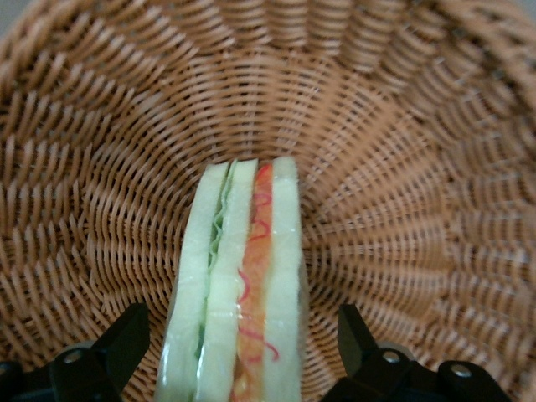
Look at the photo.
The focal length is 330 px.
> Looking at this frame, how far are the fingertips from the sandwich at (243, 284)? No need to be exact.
0.05 m
